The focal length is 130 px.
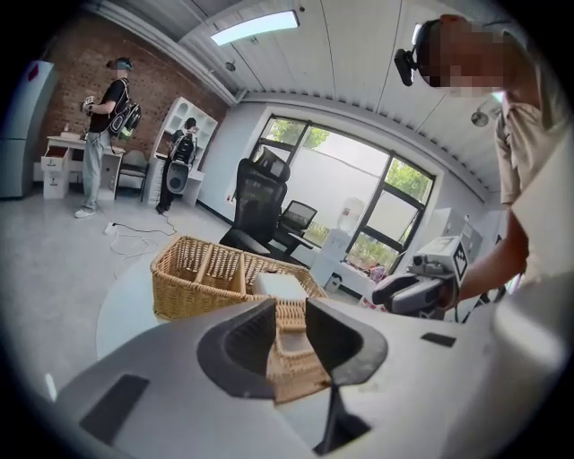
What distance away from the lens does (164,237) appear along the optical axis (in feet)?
4.019

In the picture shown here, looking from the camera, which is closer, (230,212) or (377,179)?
(377,179)

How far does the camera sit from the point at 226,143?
2.558 m

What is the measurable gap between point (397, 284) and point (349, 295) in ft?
7.107

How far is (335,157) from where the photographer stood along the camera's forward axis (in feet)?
7.381

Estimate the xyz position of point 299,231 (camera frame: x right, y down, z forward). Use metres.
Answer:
(0.152, 0.006, 2.004)

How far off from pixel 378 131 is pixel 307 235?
7.284 ft

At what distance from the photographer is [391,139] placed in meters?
1.652

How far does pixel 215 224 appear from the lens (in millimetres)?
2268

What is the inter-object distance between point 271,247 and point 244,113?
318.0cm

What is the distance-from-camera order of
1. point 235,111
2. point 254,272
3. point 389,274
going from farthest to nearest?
1. point 235,111
2. point 389,274
3. point 254,272

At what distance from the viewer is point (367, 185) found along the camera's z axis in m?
2.132

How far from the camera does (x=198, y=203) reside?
2818 millimetres

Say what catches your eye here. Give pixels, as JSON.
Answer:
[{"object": "lid", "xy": [292, 362]}]

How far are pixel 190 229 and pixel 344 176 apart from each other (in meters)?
2.648

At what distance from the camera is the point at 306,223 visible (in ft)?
6.652

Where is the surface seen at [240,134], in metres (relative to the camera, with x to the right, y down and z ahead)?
(-1.023, -2.060, 2.446)

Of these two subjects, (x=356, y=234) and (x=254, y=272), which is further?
(x=356, y=234)
